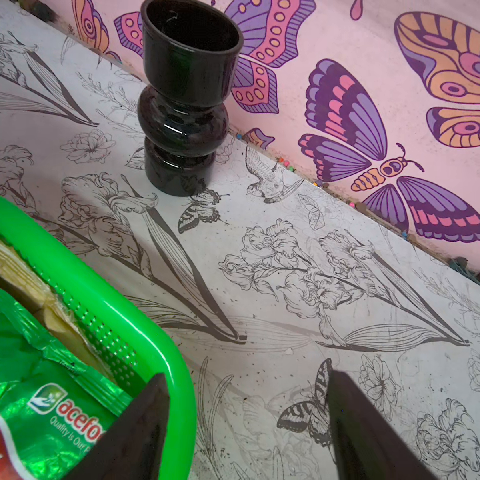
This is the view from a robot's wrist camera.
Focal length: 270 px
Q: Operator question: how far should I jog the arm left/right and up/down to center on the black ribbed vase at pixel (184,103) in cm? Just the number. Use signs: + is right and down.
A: (-7, -8)
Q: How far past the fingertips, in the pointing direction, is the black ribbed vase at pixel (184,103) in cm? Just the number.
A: 23
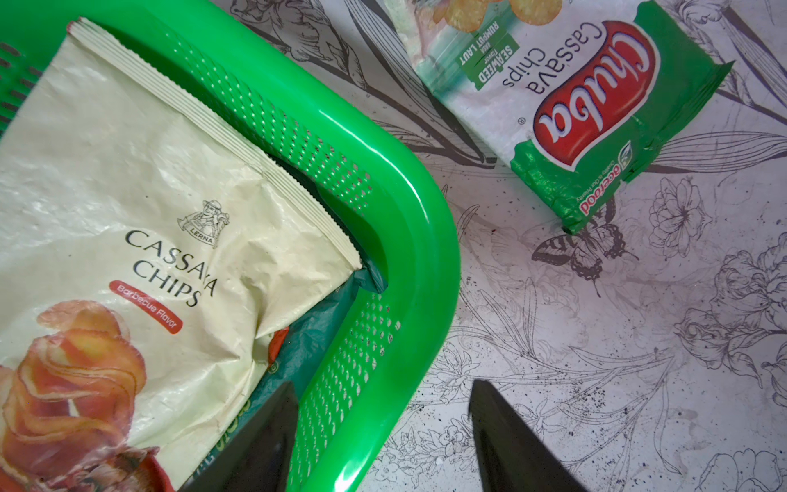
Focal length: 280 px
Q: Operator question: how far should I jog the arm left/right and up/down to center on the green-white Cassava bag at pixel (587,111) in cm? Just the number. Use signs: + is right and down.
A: (+15, -8)
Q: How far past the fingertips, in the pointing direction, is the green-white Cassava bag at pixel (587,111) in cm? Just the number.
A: 17
